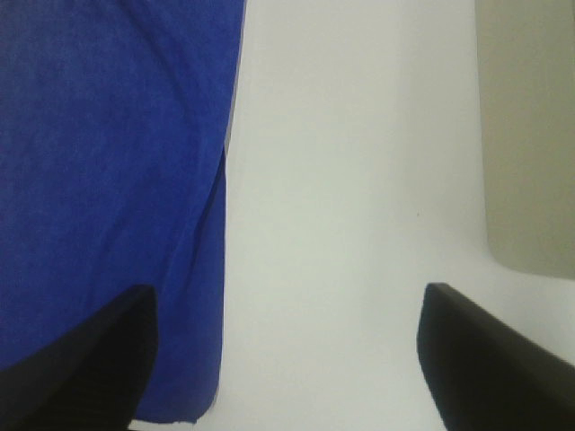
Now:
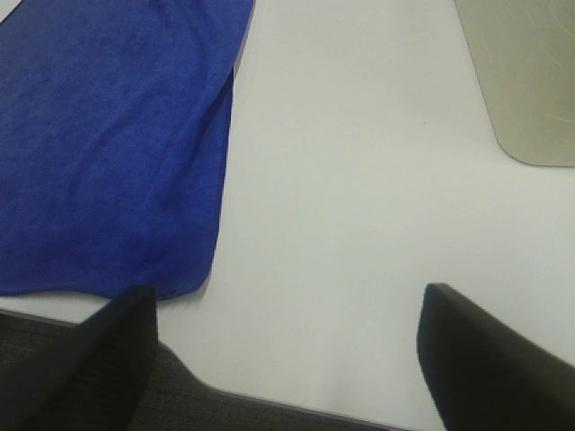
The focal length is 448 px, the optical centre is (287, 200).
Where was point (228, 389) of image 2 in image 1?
out of view
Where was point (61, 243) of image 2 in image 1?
hidden
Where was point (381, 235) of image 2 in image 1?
[362, 340]
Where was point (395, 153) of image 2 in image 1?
[386, 249]
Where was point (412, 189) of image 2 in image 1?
[397, 290]
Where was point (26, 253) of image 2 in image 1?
hidden
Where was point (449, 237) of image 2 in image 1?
hidden
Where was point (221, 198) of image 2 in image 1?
[221, 305]
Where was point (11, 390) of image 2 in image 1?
on the gripper
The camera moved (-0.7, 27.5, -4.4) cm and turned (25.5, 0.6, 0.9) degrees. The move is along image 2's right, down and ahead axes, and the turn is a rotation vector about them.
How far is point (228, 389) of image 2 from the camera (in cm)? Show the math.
In image 1: out of view, so can't triangulate
Depth: about 30.7 cm
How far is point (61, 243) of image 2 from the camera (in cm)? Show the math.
In image 1: hidden, so can't triangulate
Depth: about 35.2 cm
